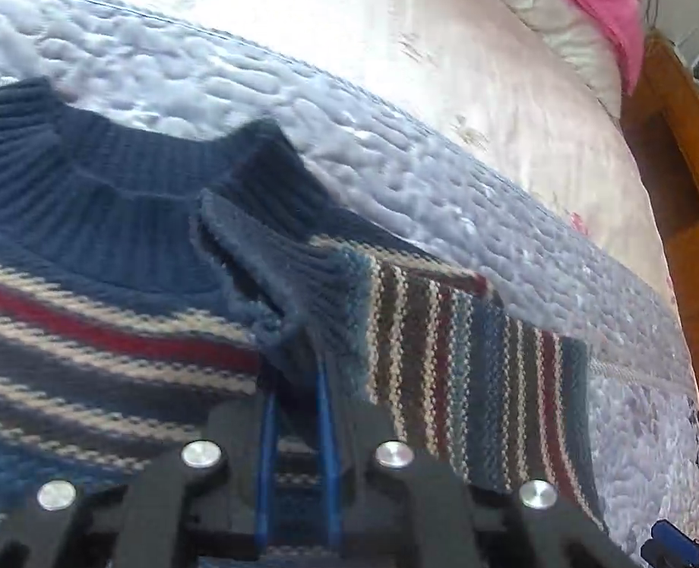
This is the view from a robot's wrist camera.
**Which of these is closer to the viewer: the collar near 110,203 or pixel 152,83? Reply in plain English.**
Depth-wise, of the collar near 110,203 and pixel 152,83, the nearer is the collar near 110,203.

